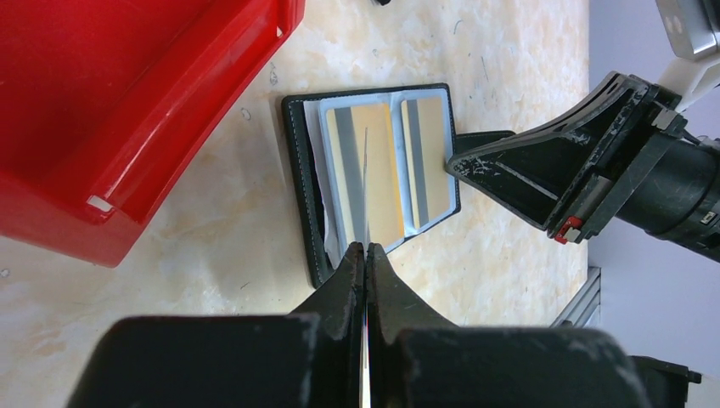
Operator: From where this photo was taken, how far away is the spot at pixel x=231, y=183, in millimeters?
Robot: 167 millimeters from the camera.
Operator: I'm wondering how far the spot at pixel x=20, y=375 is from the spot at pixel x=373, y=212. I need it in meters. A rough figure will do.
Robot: About 0.16 meters apart.
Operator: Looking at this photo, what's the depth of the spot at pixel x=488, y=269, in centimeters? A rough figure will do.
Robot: It's 36 centimeters away.
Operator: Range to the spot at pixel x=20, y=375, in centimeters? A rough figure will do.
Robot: The camera is 12 centimeters from the spot at pixel x=20, y=375.
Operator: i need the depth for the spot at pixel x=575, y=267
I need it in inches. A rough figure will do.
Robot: Roughly 23 inches.
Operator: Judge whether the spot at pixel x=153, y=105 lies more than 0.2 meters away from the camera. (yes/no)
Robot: No
